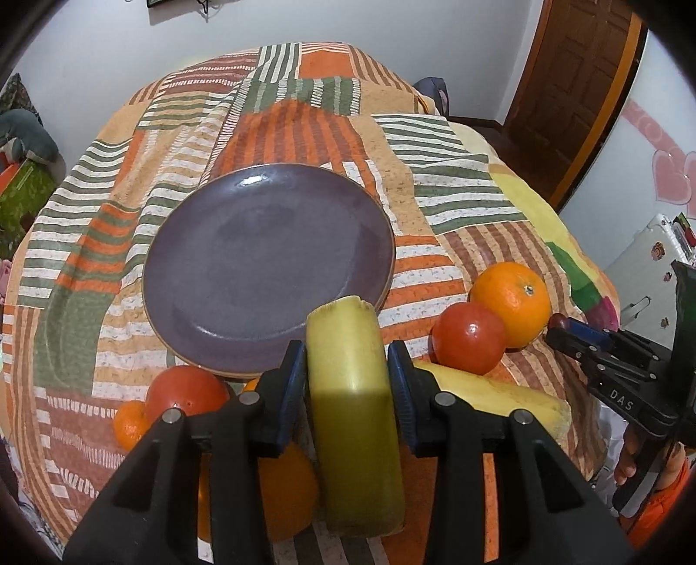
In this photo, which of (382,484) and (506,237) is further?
(506,237)

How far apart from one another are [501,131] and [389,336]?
2296 mm

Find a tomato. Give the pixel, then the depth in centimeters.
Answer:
[470, 339], 13.0 centimeters

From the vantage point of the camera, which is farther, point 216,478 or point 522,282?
point 522,282

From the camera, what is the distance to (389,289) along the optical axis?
0.537 feet

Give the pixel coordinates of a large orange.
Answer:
(513, 301)

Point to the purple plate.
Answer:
(244, 243)

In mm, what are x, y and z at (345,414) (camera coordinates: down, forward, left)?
(50, 91, 1)

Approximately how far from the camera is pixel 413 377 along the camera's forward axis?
0.088 metres

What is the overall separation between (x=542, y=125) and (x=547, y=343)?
1.997 meters

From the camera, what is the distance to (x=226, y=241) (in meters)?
0.194

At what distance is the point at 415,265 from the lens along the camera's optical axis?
19.1cm

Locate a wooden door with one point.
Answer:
[579, 86]

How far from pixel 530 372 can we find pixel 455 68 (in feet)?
6.064

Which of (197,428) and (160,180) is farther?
(160,180)

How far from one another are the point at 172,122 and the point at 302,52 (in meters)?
0.355

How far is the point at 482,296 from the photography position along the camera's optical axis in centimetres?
16.2

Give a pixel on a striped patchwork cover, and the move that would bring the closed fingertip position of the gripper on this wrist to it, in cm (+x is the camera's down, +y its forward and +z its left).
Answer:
[305, 130], offset (-22.6, 16.9, 5.6)

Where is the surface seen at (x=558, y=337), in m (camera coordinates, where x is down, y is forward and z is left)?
(0.046, 0.163, -0.169)

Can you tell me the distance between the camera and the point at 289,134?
11.55 inches

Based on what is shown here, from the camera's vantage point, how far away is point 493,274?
0.163 metres

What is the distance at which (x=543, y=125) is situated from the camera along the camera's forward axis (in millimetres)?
1265
